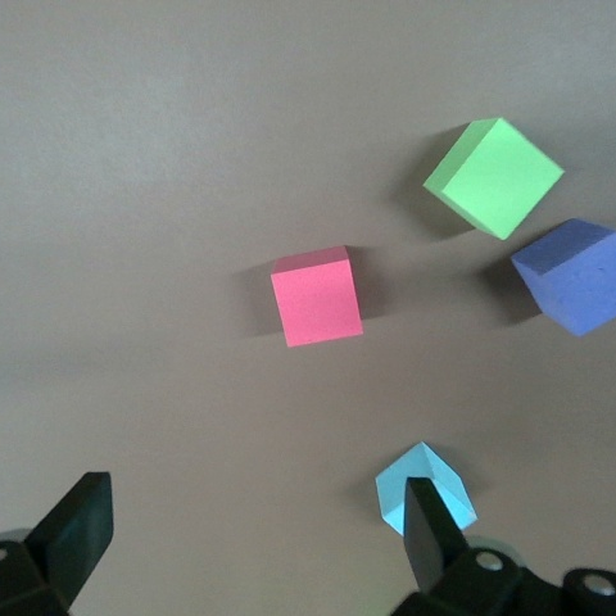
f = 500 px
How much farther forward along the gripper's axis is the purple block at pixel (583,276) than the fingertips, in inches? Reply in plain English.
The remaining forward travel before the fingers are even with the purple block at pixel (583,276) is 8.2 inches.
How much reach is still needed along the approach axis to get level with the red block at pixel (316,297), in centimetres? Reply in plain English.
The fingertips would draw level with the red block at pixel (316,297) after a forward move of 21.7 centimetres.
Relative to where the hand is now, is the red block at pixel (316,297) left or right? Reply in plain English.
Aligning the TCP with the red block at pixel (316,297) requires a shift to the right.
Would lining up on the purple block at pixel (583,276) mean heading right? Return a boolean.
True
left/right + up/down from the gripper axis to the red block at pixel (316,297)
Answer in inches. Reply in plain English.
To line the gripper up with the red block at pixel (316,297) in its own frame, it should move 1.2 inches right and 2.2 inches up.
